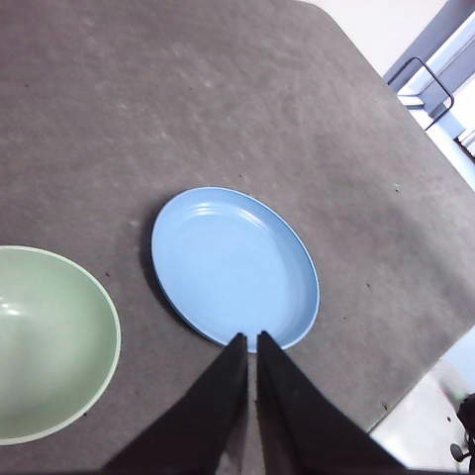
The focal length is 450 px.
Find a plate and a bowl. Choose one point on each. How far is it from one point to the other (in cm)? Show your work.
Plate: pixel (235, 264), depth ≈ 49.6 cm
Bowl: pixel (15, 339), depth ≈ 34.8 cm
Gap in the image plane ≈ 17.0 cm
Depth gap = 49.6 − 34.8 = 14.8 cm
Total distance = √(gap in the image plane² + depth gap²) = √(17.0² + 14.8²) = 22.5 cm
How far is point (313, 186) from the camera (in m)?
0.68
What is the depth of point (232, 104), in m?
0.69
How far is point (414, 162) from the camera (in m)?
0.92
